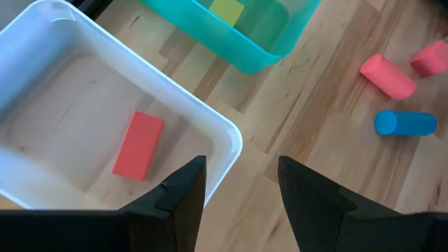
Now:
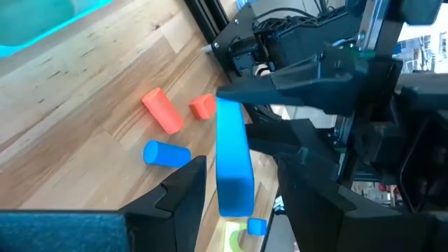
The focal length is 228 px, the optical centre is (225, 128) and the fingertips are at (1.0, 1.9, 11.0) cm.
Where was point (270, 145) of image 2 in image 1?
out of view
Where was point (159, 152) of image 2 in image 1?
[398, 121]
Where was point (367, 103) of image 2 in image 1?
out of view
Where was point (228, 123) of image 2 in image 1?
out of view
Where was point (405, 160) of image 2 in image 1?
out of view
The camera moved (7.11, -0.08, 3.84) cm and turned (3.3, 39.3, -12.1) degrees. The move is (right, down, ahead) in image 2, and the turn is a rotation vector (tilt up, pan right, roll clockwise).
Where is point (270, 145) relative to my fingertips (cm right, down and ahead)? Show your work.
In image 1: out of view, so can't triangulate
Depth ≈ 18.2 cm
Right of the camera = (x - centre x) · depth / focal length = (270 - 225) · 18.2 / 228 = 3.6 cm
Down from the camera = (y - centre y) · depth / focal length = (145 - 128) · 18.2 / 228 = 1.4 cm
From the fingertips = (right, down, depth) - fingertips = (3.6, 1.4, 18.2) - (1.0, 1.9, 11.0) = (2.6, -0.5, 7.2) cm
Between the fingers? no
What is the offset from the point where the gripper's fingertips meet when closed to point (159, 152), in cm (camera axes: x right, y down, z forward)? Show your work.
In image 1: (398, 121)
Lens distortion: small
Without the rotation = (398, 121) rotated by (-3.3, -39.3, 12.1) degrees = (215, 149)
Shift in x = 215 - 159 = 56 px
Pixels from centre = 215 - 225 = -10 px
Depth = (focal length · move right - pixels from centre · move ahead) / shift = (228 · 7.11 - (-10) · 3.84) / 56 = (1621.08 - (-38.4)) / 56 = 1659.48 / 56 = 29.6 cm
Right of the camera = (x - centre x) · depth / focal length = (159 - 225) · 29.6 / 228 = -8.6 cm
Down from the camera = (y - centre y) · depth / focal length = (152 - 128) · 29.6 / 228 = 3.1 cm
From the fingertips = (right, down, depth) - fingertips = (-8.6, 3.1, 29.6) - (1.0, 1.9, 11.0) = (-9.6, 1.2, 18.6) cm
Between the fingers? no
